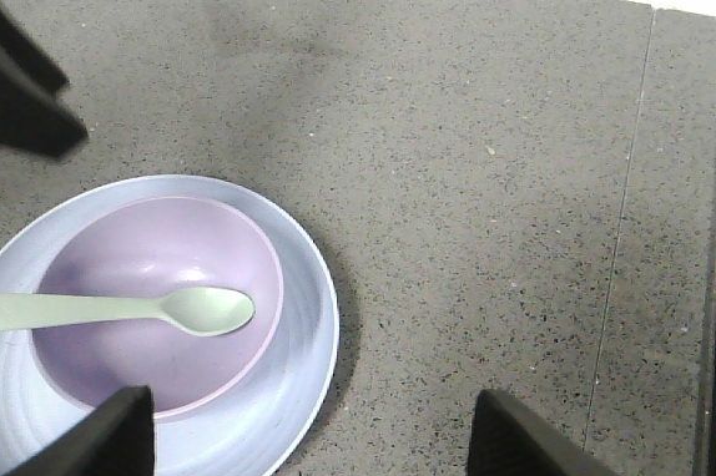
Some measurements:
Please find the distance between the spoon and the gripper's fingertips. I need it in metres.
Approximately 0.252 m.
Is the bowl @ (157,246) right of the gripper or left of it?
Easy: left.
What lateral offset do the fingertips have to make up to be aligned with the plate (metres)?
It comes to 0.169 m to the left.
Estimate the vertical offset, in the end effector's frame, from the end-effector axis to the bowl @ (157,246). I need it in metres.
The gripper should go 0.047 m down.
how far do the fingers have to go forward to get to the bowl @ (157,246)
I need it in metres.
0.264 m along the approach axis.
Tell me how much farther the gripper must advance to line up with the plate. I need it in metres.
About 0.193 m along the axis.
